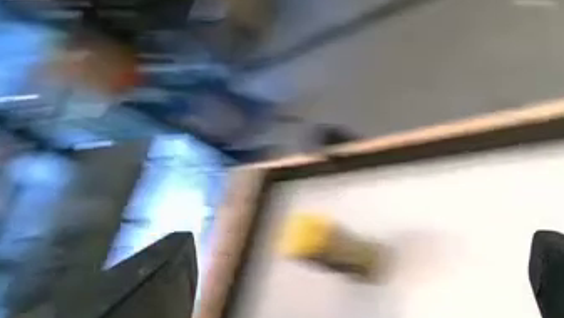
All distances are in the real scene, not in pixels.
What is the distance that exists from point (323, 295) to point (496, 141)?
27.9 centimetres

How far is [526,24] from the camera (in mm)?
1785

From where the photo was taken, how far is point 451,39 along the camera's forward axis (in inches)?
81.97

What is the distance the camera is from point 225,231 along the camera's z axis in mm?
917

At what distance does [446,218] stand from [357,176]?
0.176 metres

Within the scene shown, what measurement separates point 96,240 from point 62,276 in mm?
98

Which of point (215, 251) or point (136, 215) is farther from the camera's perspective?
point (136, 215)

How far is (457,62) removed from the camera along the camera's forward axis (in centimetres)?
199.5

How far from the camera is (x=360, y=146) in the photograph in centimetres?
71.9

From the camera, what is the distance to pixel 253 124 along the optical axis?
3.053 m

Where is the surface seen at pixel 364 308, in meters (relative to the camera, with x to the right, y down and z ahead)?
(0.093, 0.167, 0.602)

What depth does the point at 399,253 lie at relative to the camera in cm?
59.6

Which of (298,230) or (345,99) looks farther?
(345,99)

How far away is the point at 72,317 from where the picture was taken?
0.070 meters

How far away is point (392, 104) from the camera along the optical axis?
87.33 inches

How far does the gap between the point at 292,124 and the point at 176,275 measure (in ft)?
8.995

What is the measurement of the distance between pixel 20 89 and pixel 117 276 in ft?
11.779

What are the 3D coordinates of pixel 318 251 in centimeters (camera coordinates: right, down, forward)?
(3.9, 9.7, 56.5)

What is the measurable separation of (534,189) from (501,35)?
154.0 cm

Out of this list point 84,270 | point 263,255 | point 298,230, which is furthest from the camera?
point 84,270

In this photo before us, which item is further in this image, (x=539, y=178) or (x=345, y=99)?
(x=345, y=99)

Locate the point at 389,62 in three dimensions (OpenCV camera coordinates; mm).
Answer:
(473, -421, 2361)

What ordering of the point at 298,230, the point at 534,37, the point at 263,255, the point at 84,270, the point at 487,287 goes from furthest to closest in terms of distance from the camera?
the point at 534,37
the point at 84,270
the point at 263,255
the point at 298,230
the point at 487,287
